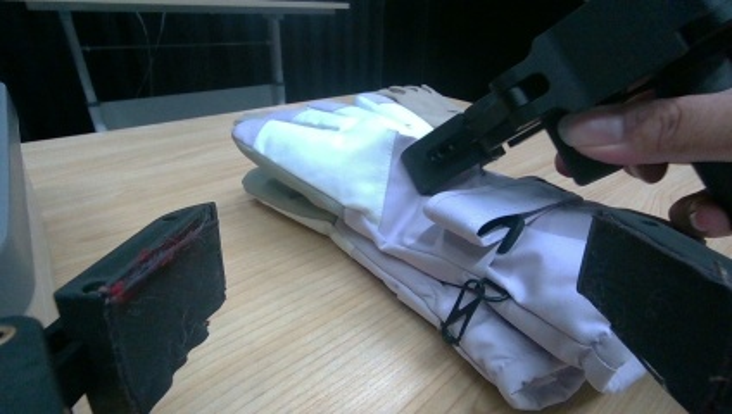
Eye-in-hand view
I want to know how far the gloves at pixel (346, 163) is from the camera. About 20.9 centimeters
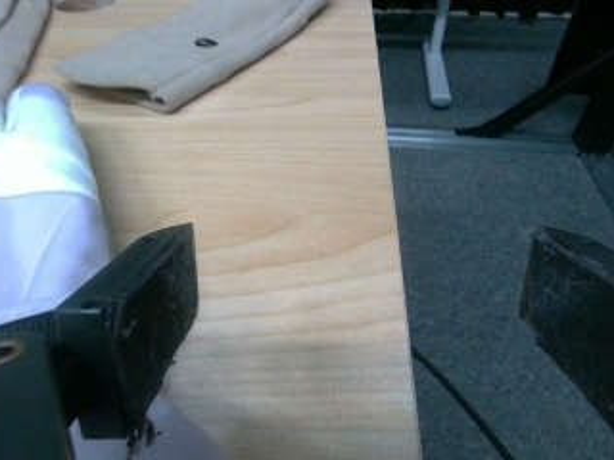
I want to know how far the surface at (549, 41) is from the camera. About 180.3 centimeters
